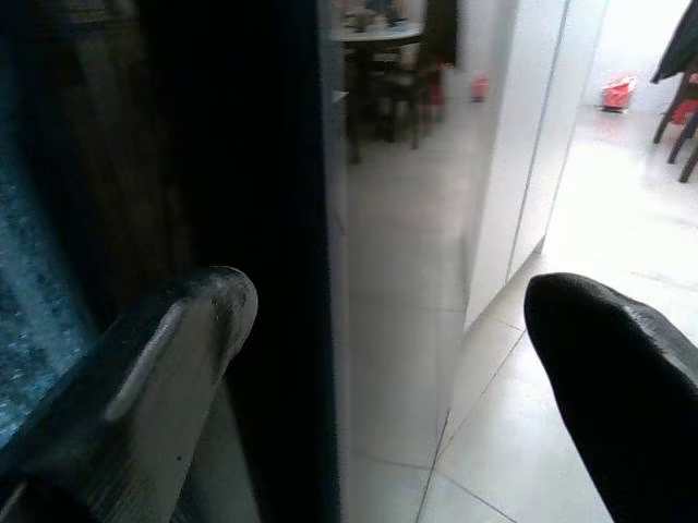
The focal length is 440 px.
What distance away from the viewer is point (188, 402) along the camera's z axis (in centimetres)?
7.1

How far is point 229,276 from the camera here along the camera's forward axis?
9.2 centimetres

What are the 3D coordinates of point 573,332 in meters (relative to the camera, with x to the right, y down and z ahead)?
(0.044, 0.014, 0.086)

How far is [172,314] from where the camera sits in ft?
0.230

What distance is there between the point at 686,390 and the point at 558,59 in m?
1.044

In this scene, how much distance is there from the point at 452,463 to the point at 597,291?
919 millimetres

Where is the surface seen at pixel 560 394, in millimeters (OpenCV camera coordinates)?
(43, 28, 90)

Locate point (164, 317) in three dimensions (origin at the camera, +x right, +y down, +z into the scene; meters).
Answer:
(-0.030, 0.009, 0.069)

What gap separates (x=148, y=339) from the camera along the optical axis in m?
0.065

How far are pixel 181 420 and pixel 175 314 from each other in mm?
17

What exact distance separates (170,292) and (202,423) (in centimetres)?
2.5

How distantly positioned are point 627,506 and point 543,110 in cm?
101.4

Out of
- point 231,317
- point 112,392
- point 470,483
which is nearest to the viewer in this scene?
point 112,392

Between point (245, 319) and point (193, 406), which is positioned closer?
point (193, 406)

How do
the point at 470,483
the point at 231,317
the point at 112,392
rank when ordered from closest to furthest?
the point at 112,392 < the point at 231,317 < the point at 470,483

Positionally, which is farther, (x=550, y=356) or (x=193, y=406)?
(x=550, y=356)

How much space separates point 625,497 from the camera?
71 millimetres

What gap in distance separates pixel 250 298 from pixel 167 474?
0.044 meters

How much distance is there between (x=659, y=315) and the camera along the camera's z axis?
2.95 inches

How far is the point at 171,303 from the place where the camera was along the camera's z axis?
73 mm

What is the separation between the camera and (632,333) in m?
0.071

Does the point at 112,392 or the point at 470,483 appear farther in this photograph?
the point at 470,483

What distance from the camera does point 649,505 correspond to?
6.7 cm
